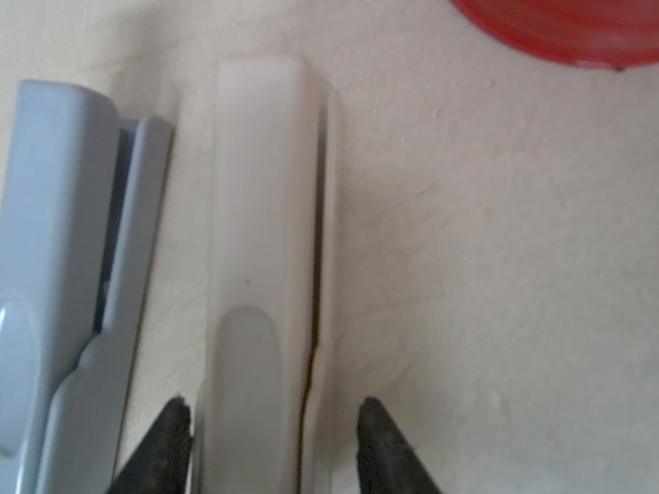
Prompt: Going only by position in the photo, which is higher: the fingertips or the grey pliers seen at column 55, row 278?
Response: The grey pliers seen at column 55, row 278

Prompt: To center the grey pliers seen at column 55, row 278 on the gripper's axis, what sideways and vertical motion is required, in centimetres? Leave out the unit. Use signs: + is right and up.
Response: -5.2, 2.9

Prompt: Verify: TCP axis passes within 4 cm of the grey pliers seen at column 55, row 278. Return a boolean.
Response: False

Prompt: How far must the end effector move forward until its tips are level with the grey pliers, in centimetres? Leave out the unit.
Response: 1.5

